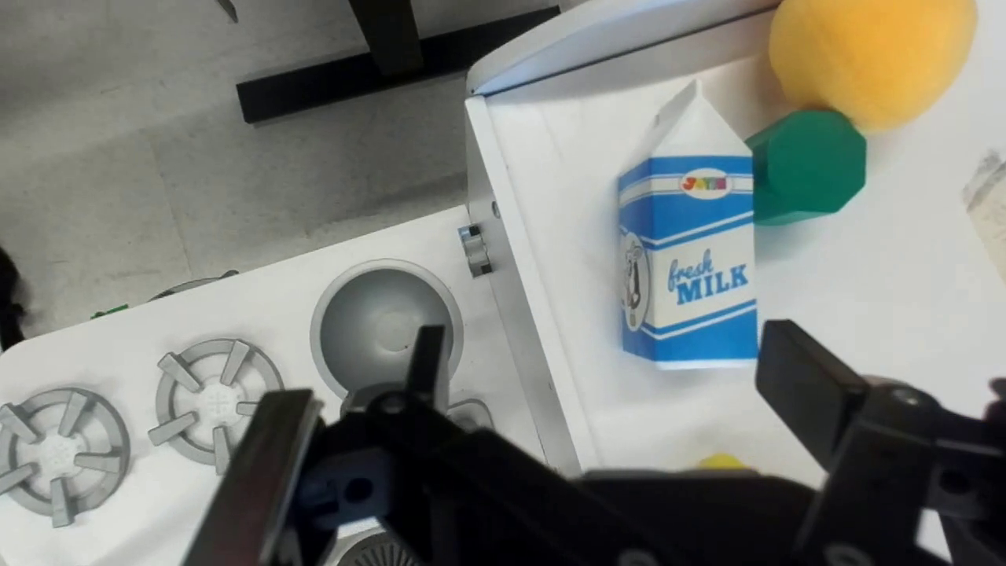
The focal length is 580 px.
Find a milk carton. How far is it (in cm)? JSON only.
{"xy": [686, 203], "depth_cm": 20.7}
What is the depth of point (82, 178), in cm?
107.9
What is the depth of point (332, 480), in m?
0.112
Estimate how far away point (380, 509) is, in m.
0.116
